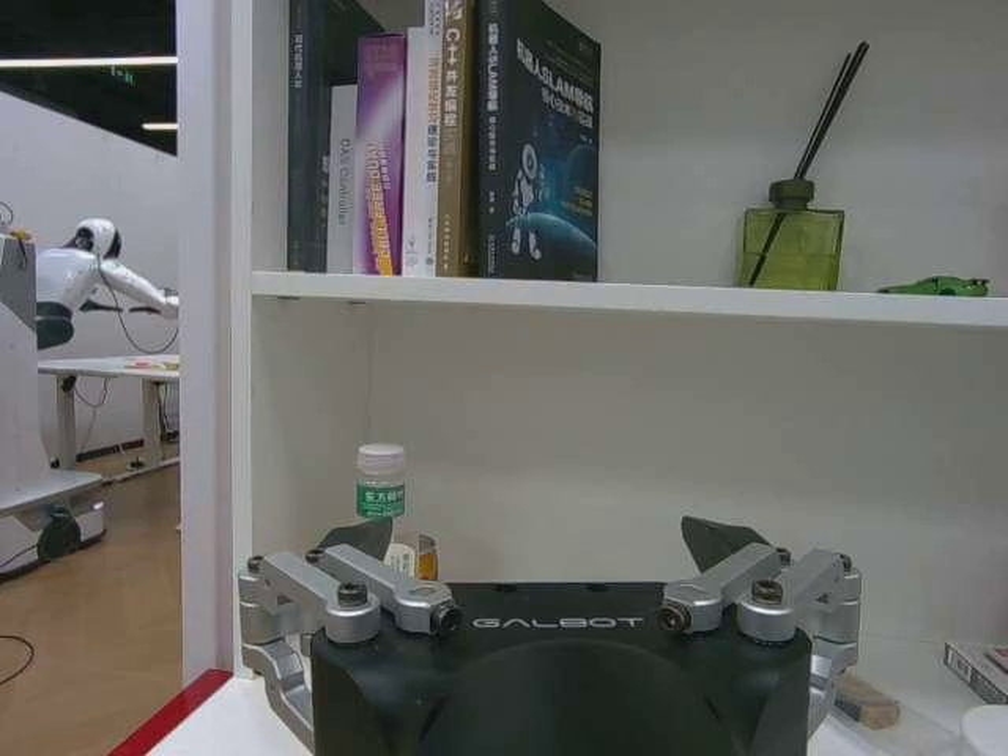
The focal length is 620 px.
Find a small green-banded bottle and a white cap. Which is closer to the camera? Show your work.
Small green-banded bottle: at (804, 252), depth ≈ 59.2 cm
White cap: at (375, 457), depth ≈ 48.6 cm
Compare the depths: 48.6 < 59.2
Answer: white cap
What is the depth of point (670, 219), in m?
0.644
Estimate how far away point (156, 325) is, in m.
4.104
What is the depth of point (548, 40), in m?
0.553
